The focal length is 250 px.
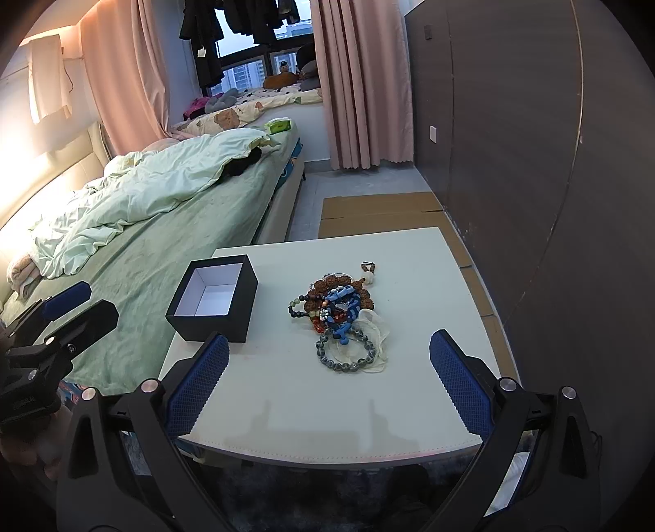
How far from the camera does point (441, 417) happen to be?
0.684ft

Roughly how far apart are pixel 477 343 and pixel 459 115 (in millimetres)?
1047

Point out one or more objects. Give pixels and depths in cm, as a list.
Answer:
- open black box (213, 297): 39.0 cm
- white table (327, 413): 23.6 cm

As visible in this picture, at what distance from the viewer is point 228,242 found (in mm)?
580

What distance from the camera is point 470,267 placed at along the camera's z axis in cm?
95.4

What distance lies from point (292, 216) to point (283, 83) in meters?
1.530

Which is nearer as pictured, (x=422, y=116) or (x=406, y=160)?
(x=422, y=116)

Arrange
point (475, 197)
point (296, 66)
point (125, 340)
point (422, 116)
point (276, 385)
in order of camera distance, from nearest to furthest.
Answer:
point (276, 385) < point (125, 340) < point (475, 197) < point (422, 116) < point (296, 66)

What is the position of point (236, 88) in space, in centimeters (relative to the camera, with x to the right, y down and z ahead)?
(-94.2, -177.3, 199.7)

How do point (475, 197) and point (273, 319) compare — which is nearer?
point (273, 319)

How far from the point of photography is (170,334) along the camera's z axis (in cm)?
34.9

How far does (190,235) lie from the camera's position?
0.573 m

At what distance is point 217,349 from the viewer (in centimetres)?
9.6

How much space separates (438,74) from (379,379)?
1.385m

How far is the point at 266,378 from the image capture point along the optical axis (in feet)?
0.911

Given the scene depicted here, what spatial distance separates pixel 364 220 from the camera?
1.322 m

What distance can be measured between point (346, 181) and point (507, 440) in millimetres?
1809

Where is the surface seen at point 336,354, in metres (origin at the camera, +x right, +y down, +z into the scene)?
(0.010, 0.112, 0.294)
